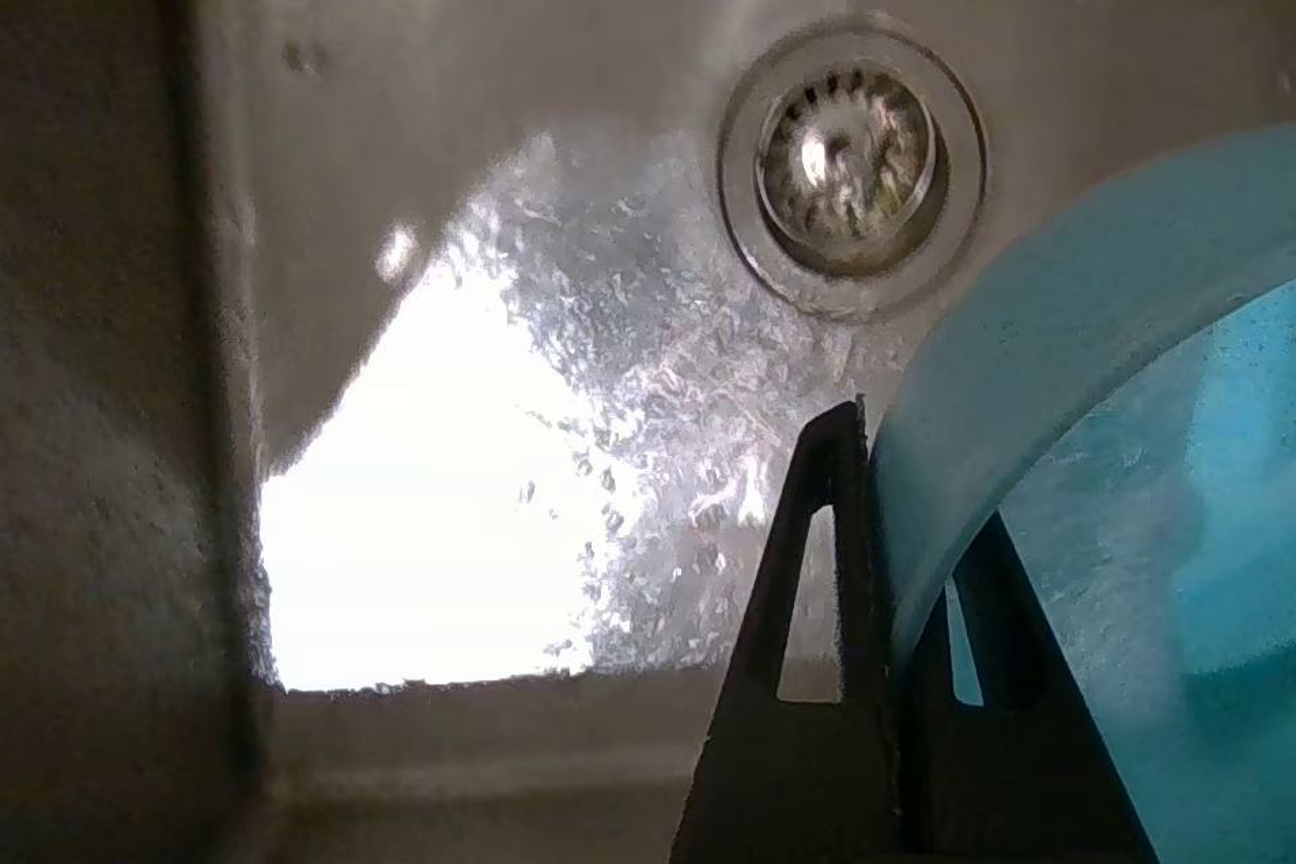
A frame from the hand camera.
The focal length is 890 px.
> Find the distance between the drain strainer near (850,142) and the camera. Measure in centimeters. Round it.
About 37 centimeters.
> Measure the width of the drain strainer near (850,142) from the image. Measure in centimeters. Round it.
About 11 centimeters.
